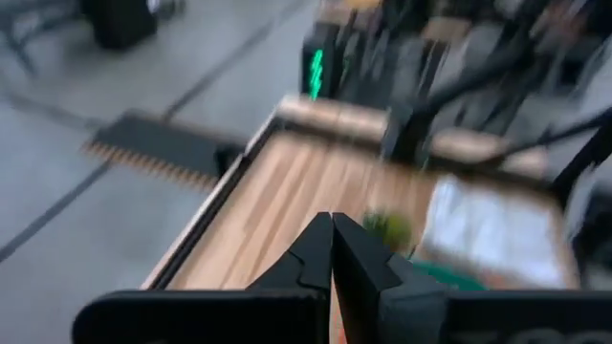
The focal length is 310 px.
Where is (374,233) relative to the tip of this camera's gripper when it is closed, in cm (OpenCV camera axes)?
(10.6, 8.4, 43.3)

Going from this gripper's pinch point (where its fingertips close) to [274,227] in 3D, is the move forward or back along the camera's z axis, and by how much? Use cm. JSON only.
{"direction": "forward", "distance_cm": 55.1}

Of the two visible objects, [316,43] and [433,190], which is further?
[316,43]

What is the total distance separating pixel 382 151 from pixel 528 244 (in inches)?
14.83

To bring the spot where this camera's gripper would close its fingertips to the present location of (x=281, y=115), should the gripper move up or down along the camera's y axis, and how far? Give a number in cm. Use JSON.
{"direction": "up", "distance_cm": 19.6}

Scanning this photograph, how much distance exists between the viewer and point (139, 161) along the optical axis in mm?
2016

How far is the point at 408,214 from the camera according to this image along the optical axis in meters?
0.693

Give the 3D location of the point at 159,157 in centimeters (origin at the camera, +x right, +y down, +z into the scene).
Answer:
(-98.4, -11.6, 204.0)

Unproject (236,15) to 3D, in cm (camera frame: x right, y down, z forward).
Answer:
(-90.4, -201.6, 389.9)

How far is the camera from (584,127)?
616mm

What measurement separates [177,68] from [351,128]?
2.564 metres

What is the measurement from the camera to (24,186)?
185.0 centimetres

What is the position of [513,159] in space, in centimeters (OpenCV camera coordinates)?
(54.0, -4.1, 80.9)

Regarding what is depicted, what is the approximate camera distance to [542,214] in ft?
2.229

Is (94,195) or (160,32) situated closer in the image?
(94,195)

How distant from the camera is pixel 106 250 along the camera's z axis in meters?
1.570

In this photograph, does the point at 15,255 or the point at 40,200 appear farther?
the point at 40,200

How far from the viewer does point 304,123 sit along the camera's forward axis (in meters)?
0.895

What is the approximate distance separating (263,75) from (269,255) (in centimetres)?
247.4

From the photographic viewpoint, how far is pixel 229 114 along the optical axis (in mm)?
2387

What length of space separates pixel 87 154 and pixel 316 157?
1946 millimetres

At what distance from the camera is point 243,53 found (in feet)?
10.266

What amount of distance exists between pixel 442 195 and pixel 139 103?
250.7cm

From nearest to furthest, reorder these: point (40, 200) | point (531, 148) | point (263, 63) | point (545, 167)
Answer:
point (531, 148) < point (545, 167) < point (40, 200) < point (263, 63)

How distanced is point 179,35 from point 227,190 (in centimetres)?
337.3

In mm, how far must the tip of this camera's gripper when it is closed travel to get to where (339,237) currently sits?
23

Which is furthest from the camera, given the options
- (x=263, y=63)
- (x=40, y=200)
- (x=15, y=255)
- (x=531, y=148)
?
(x=263, y=63)
